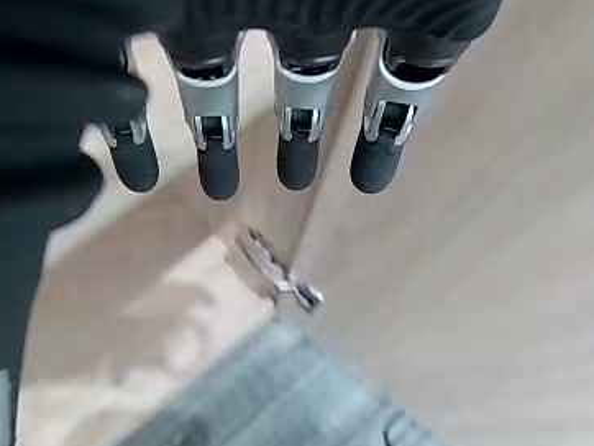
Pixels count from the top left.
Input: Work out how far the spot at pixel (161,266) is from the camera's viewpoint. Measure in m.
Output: 0.550 metres
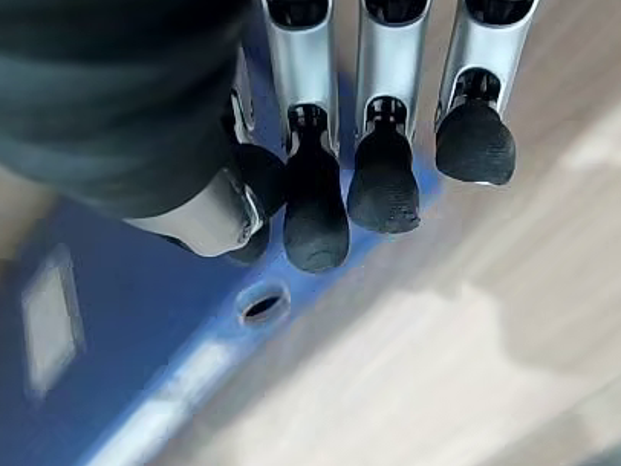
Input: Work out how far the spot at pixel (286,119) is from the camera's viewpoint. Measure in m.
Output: 0.128 metres
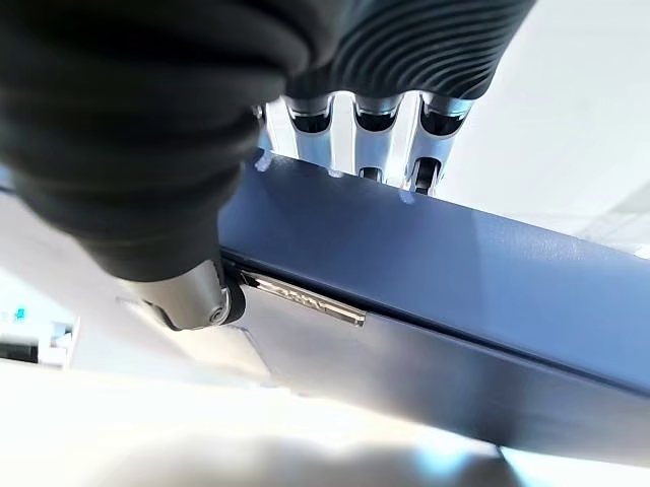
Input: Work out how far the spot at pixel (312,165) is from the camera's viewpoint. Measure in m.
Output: 0.120 metres
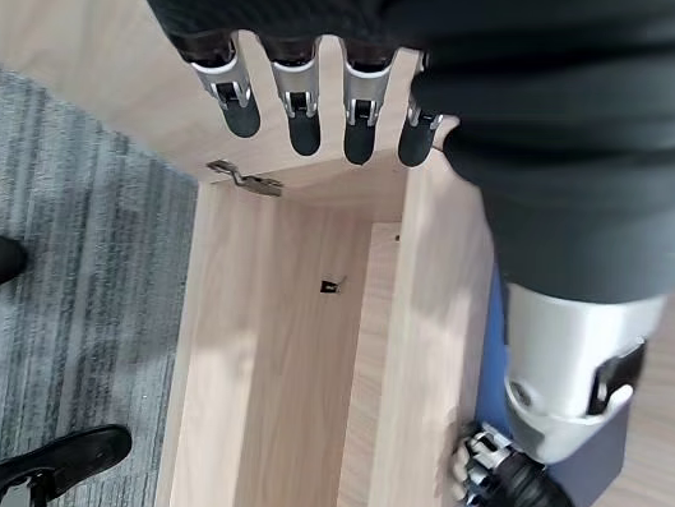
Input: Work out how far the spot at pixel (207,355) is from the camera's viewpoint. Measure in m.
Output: 0.586 metres
